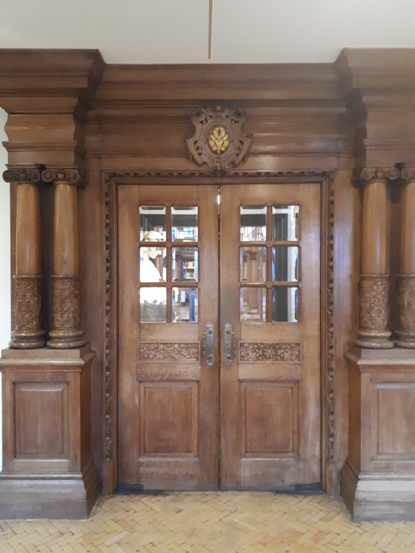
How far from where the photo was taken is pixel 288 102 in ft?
8.09

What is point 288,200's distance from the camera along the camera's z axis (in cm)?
261

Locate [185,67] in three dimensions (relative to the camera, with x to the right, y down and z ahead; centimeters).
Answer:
(-13, -124, 238)

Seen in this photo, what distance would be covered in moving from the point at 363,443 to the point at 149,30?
2572 millimetres

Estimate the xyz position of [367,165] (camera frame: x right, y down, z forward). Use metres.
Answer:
(0.95, -0.66, 2.38)

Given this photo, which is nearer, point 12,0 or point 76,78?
point 12,0

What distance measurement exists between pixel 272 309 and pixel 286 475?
42.5 inches

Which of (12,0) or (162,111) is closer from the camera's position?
(12,0)

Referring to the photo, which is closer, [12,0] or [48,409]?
[12,0]

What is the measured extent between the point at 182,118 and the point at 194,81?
0.23 metres

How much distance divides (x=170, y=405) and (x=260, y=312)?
0.85m

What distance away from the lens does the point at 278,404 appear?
262 cm

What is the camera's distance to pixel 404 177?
7.81 ft

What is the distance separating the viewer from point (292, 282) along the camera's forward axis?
8.59 ft

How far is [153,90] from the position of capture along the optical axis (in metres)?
2.42

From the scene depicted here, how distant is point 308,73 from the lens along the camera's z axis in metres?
2.37

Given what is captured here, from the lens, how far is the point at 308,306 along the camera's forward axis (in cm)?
262

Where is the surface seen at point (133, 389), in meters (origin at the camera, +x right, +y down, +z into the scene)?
(-0.48, 0.74, 2.62)

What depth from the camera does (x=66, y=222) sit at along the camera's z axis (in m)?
2.40

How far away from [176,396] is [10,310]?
4.02 feet

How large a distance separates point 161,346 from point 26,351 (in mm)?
803
